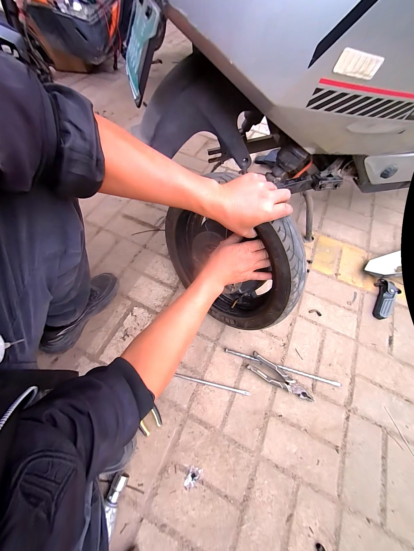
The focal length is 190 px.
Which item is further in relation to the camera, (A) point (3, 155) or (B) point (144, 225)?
(B) point (144, 225)

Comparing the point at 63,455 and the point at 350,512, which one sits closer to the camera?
the point at 63,455

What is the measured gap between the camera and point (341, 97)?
0.297 meters

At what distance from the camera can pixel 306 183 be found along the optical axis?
0.542 m

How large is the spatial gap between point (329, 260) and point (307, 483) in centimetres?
66.6

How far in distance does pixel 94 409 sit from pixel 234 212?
0.984ft

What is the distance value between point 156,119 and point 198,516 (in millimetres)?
843

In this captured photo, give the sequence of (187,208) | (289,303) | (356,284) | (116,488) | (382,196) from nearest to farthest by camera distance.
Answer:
1. (187,208)
2. (289,303)
3. (116,488)
4. (356,284)
5. (382,196)

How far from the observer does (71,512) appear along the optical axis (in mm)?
147

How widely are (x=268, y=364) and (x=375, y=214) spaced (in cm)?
83.1

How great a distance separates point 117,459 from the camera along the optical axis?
0.423 meters

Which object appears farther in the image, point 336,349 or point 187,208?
point 336,349

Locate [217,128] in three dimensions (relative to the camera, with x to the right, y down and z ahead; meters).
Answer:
(0.022, -0.299, 0.390)

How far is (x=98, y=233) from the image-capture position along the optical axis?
0.742m

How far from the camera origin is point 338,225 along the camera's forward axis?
2.666 ft

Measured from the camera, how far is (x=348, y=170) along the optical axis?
0.566m

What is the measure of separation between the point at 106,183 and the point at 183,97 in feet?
0.823

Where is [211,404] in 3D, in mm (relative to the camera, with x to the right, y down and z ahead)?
(13, 348, 517)

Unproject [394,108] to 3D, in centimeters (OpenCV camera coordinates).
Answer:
(32.0, -28.5, 32.7)

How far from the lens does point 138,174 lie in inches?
9.72

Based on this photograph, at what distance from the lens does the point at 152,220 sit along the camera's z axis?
79.0cm

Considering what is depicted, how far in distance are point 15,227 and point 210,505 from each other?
0.659 meters

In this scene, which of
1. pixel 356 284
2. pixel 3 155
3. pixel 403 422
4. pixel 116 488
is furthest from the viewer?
pixel 356 284
